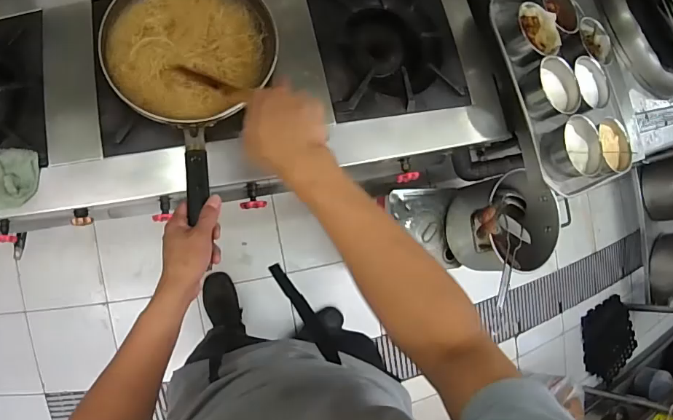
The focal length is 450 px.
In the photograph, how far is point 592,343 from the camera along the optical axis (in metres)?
1.832

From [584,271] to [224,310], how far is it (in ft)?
5.342

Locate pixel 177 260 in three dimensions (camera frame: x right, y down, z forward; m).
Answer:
(-0.185, 0.063, 0.505)

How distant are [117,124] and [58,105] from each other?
0.378 feet

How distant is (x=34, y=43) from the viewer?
2.027 feet

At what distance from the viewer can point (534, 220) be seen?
3.880 feet

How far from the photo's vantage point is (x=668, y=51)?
103.5cm

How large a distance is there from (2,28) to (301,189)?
2.218ft

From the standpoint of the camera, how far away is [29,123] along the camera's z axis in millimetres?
616

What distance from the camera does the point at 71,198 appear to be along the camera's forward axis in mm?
650

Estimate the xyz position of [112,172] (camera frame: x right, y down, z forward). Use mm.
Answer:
(-363, -56, 664)

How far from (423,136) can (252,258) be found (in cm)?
80.6

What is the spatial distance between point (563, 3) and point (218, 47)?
0.771 m

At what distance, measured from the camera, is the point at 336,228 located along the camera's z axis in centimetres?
41.7

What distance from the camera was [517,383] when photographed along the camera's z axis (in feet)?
1.027

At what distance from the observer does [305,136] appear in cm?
43.4

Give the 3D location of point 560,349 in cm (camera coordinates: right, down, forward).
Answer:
(103.9, 64.6, 179.3)
